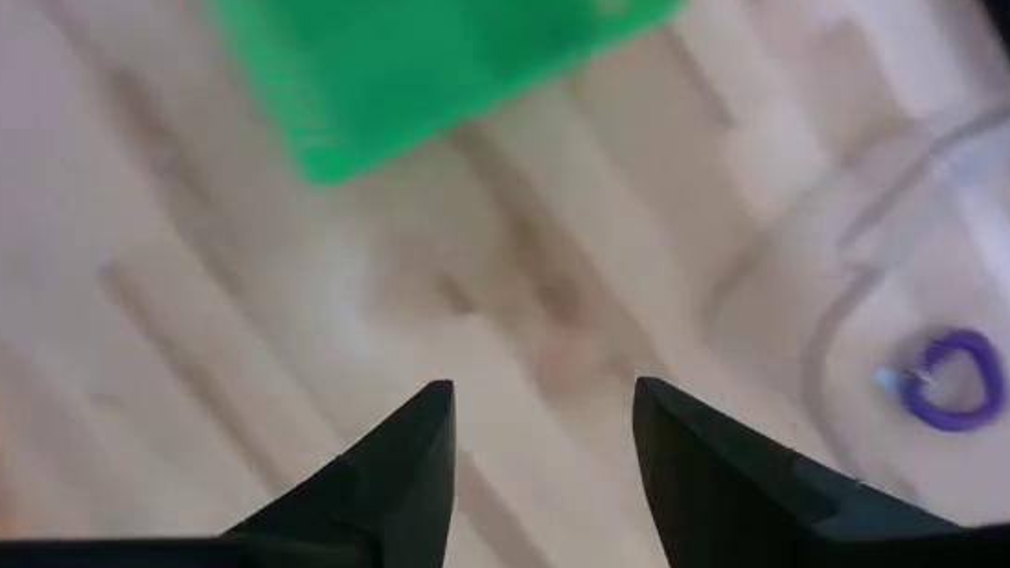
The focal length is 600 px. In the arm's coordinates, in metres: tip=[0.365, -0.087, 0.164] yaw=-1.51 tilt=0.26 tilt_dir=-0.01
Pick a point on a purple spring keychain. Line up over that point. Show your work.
Purple spring keychain: at (963, 340)
Where the gripper would land: (516, 312)
Offset right in the image: about 0.214 m
Offset up in the image: about -0.014 m
Image right, in the arm's axes = (cos(yaw), sin(yaw)) = (cos(-1.51), sin(-1.51)) = (0.061, -0.998)
Image up, in the arm's axes = (-sin(yaw), cos(yaw)) = (0.998, 0.061)
Move = offset right * image right + offset up * image up = 0.214 * (0.061, -0.998) + (-0.014) * (0.998, 0.061) = (-0.001, -0.214) m
Goal = tip + move = (0.365, -0.087) + (-0.001, -0.214) = (0.364, -0.301) m
Length of the move = sqrt((-0.001)^2 + (-0.214)^2) = 0.214 m
Lined up already (within 0.02 m)? 0.214 >= 0.02, so no
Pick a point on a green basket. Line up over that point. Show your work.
Green basket: at (381, 57)
Where the gripper would land: (516, 312)
Offset right in the image: about -0.059 m
Offset up in the image: about 0.113 m
Image right, in the arm's axes = (cos(yaw), sin(yaw)) = (cos(-1.51), sin(-1.51)) = (0.061, -0.998)
Image up, in the arm's axes = (-sin(yaw), cos(yaw)) = (0.998, 0.061)
Move = offset right * image right + offset up * image up = -0.059 * (0.061, -0.998) + 0.113 * (0.998, 0.061) = (0.109, 0.066) m
Goal = tip + move = (0.365, -0.087) + (0.109, 0.066) = (0.474, -0.021) m
Length of the move = sqrt(0.109^2 + 0.066^2) = 0.127 m
Lined up already (within 0.02 m)? 0.127 >= 0.02, so no
